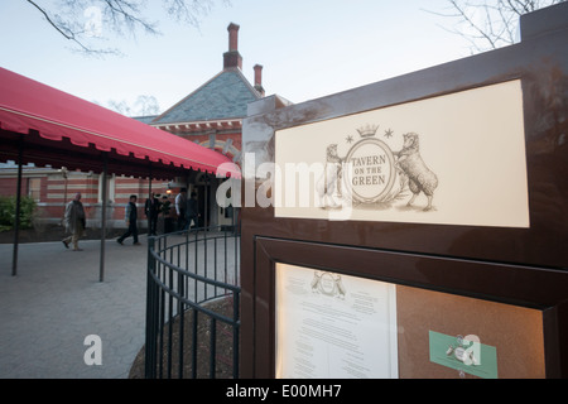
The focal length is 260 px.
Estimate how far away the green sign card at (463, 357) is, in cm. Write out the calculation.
Edge pixels: (429, 351), (497, 358)
True size ≈ 19.7 cm
Size in pixels = √((497 - 429)² + (358 - 351)²) = 68 px
Distance from the camera = focal length · true size / size in pixels = 260 · 19.7 / 68 = 75.3 cm
